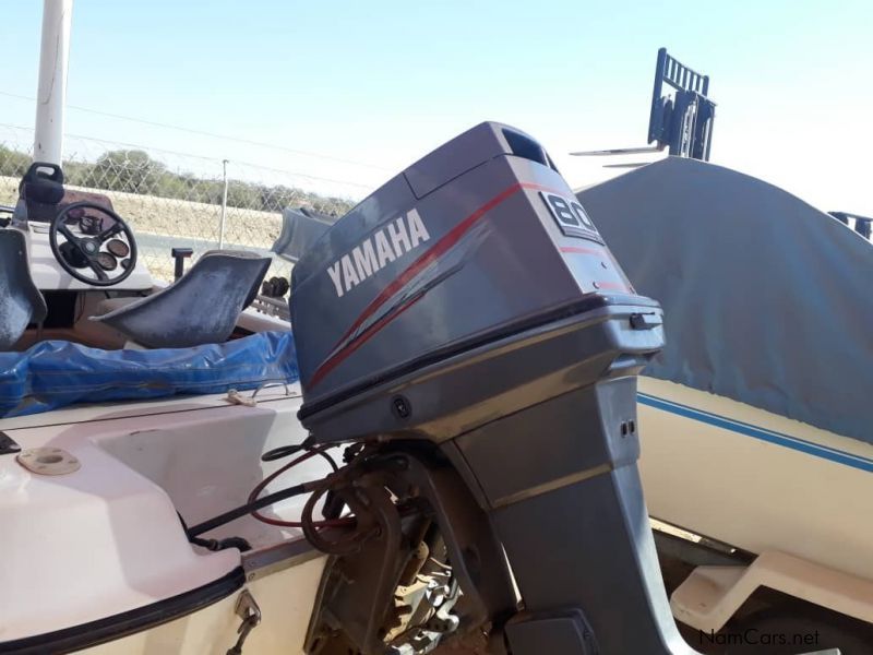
is the spot at 419,528 further away than 1.4m from cam Answer: Yes
is the gray engine cover near 445,263 further away than 2.4m from cam Answer: No
is the red stripe decal near 408,276 further away than 3.1m from cam Answer: No
